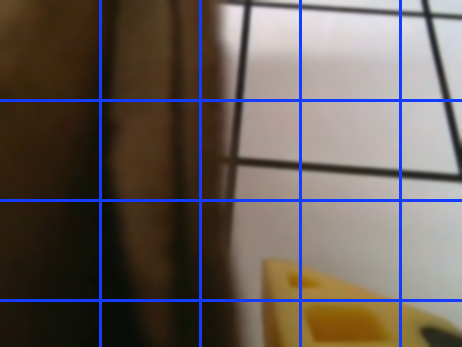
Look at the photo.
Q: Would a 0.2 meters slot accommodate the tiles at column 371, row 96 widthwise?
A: yes
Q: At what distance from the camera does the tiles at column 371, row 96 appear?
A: 0.210 meters
